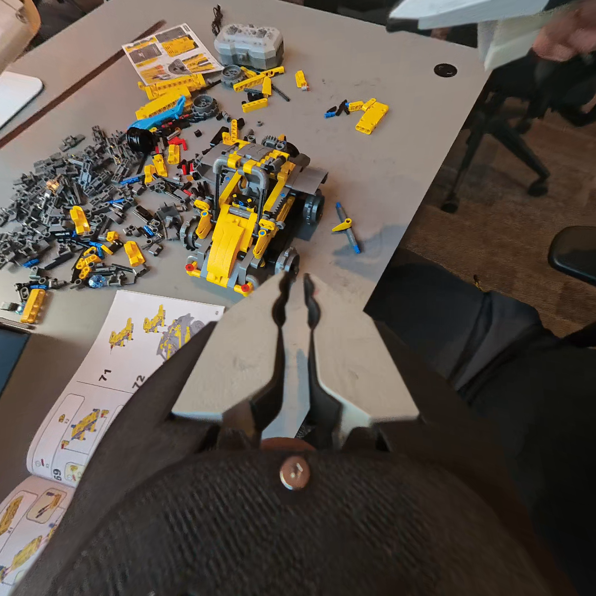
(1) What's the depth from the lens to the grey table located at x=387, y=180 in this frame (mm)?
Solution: The grey table located at x=387, y=180 appears at a camera distance of 322 millimeters.
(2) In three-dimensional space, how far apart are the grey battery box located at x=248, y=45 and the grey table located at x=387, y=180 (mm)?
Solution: The distance separating the grey battery box located at x=248, y=45 and the grey table located at x=387, y=180 is roughly 313 millimeters.
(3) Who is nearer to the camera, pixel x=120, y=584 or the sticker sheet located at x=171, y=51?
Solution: Of pixel x=120, y=584 and the sticker sheet located at x=171, y=51, the one in front from the camera's view is pixel x=120, y=584.
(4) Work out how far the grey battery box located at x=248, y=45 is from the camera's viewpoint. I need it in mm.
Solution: In camera coordinates, the grey battery box located at x=248, y=45 has a depth of 386 millimeters.
